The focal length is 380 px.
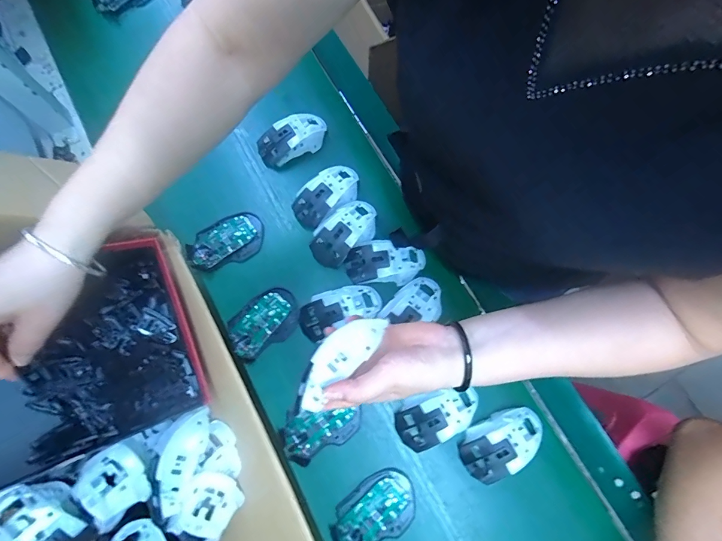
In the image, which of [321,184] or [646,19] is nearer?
[646,19]

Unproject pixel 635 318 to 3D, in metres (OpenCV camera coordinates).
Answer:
(0.220, 0.038, 0.300)

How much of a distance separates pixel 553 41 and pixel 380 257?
36.5cm

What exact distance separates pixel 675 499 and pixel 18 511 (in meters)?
0.706

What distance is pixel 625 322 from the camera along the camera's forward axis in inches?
11.83

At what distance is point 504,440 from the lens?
0.477 metres

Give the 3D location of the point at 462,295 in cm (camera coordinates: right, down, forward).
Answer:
(15.5, 3.9, 57.4)

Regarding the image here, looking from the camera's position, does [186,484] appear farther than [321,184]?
No

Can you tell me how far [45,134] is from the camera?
61.4 cm

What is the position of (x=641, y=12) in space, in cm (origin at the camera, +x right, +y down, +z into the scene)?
(12.0, -11.0, 16.0)

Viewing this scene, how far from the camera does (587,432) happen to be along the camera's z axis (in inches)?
19.71

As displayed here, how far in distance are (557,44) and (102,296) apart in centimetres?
45.4

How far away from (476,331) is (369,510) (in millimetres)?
306

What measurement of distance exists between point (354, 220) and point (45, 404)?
40.8 centimetres

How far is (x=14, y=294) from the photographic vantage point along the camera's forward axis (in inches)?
10.62

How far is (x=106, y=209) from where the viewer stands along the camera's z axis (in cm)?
29.7

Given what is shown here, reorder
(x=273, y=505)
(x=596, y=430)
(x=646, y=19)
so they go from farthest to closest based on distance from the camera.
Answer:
(x=596, y=430), (x=273, y=505), (x=646, y=19)

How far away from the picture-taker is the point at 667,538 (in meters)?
0.429

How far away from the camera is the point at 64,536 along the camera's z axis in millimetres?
364

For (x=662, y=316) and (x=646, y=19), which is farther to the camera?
(x=662, y=316)

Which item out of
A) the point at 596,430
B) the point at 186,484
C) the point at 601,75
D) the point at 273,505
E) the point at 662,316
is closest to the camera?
the point at 601,75

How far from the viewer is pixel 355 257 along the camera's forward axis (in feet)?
1.805

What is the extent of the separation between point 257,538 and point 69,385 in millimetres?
265
